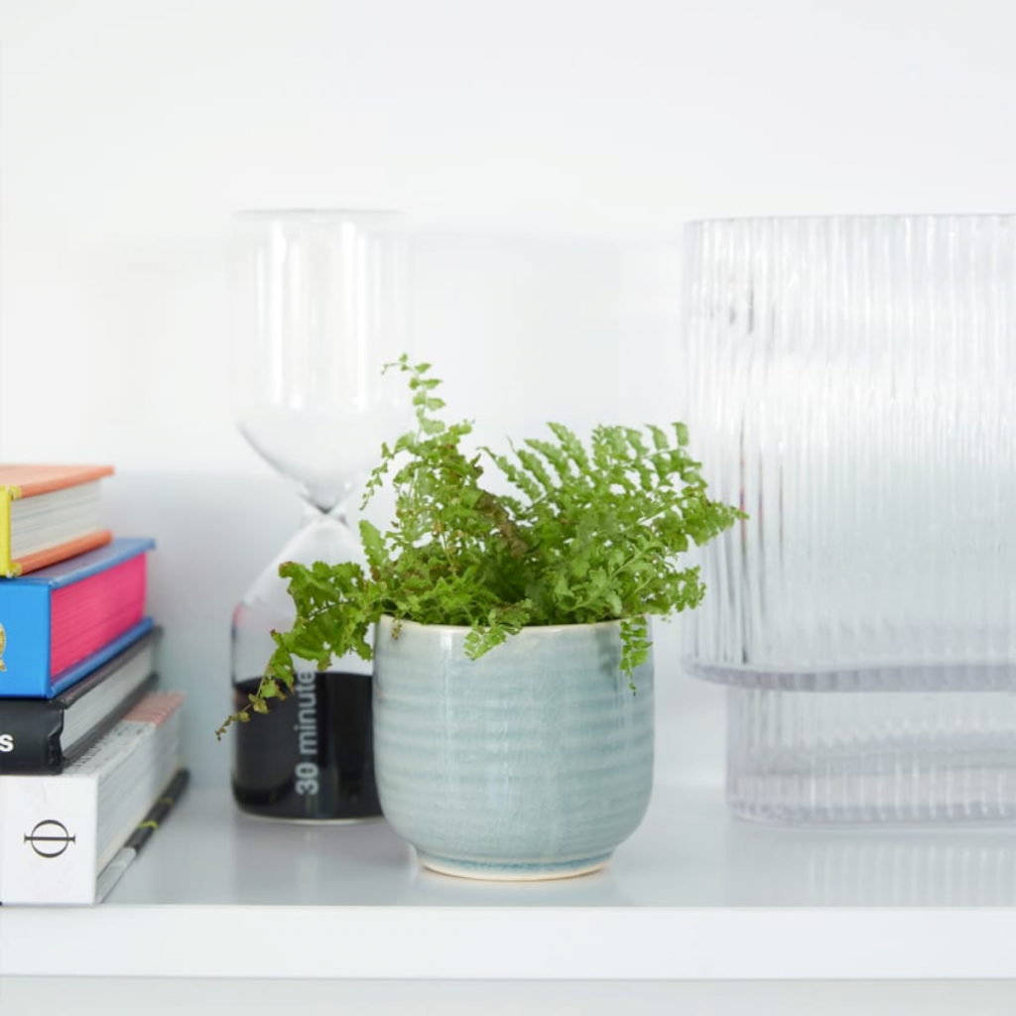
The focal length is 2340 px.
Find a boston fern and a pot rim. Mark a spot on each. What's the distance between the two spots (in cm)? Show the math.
Boston fern: at (507, 544), depth ≈ 84.4 cm
Pot rim: at (523, 628), depth ≈ 81.6 cm
Difference across the image ≈ 3.0 cm
Depth difference = 84.4 - 81.6 = 2.8 cm
Distance = √(difference across the image² + depth difference²) = √(3.0² + 2.8²) = 4.1 cm
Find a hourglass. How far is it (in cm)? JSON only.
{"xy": [326, 454], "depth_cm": 93.2}
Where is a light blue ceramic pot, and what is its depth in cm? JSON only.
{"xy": [512, 748], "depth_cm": 81.2}
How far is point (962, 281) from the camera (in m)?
0.896
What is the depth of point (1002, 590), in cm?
90.0
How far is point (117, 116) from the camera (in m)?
0.991
